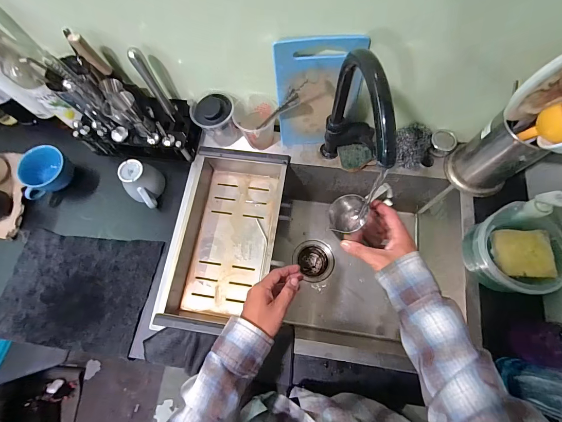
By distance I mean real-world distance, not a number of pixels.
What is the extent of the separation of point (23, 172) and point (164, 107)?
33.6cm

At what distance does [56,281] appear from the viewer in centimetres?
58.9

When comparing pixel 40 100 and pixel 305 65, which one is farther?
pixel 40 100

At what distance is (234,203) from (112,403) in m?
1.324

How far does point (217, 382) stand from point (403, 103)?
1.785ft

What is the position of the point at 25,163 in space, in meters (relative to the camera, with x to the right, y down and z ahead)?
(-0.547, -0.102, 0.621)

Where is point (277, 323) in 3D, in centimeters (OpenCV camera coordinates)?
(-0.6, 16.6, 42.7)

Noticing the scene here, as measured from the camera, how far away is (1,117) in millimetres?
701

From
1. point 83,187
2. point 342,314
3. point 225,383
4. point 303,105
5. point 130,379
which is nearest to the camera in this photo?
point 225,383

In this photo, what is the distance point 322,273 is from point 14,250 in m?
0.696

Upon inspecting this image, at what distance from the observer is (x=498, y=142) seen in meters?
0.493

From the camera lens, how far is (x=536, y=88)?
391 mm

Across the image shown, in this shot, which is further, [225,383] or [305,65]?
[305,65]

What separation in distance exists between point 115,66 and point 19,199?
0.379 metres

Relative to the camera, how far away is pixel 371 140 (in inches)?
23.91

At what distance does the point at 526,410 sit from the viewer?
314 mm

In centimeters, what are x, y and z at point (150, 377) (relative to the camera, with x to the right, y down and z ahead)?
(-60.8, 77.6, 134.7)

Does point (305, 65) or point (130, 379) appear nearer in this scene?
point (305, 65)

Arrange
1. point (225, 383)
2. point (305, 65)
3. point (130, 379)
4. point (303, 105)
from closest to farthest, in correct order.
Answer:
point (225, 383) < point (305, 65) < point (303, 105) < point (130, 379)

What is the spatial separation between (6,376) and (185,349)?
1.194 m

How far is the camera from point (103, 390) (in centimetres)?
136.5

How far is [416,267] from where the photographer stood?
1.312 feet

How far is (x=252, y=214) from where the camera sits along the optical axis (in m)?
0.658
